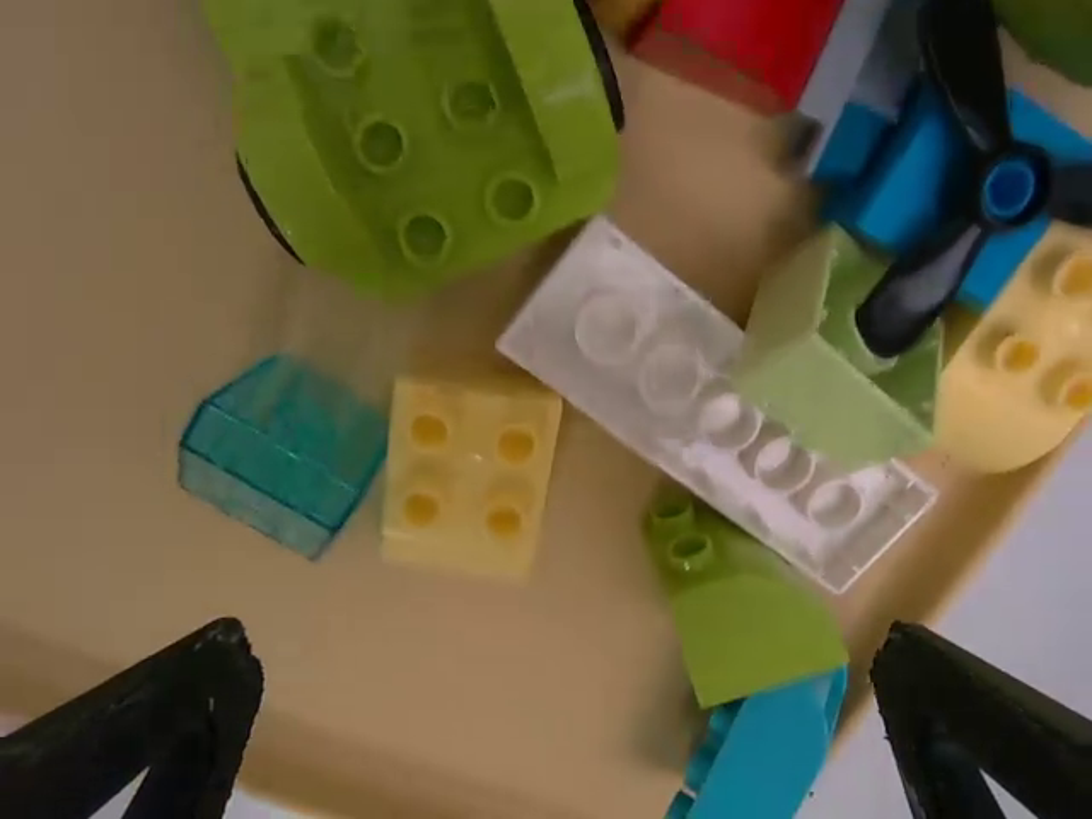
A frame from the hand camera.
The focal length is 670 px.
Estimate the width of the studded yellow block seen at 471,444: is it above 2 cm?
Yes

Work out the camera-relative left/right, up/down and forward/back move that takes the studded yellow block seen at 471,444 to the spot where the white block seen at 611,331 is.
2.7 cm to the right, 2.2 cm up, 0.2 cm back

